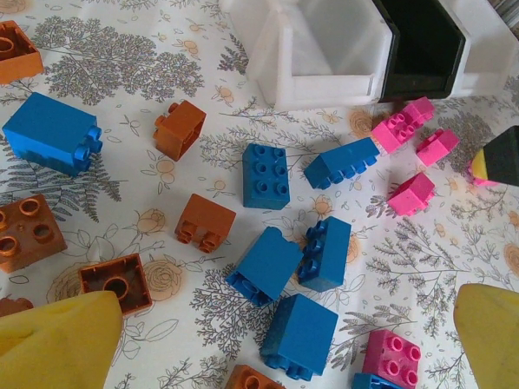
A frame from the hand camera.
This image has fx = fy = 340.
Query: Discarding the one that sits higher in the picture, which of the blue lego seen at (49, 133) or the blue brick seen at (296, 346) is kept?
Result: the blue brick
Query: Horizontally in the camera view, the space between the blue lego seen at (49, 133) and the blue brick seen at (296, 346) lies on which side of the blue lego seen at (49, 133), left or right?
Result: right
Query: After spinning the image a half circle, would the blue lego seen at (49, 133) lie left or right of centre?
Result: right
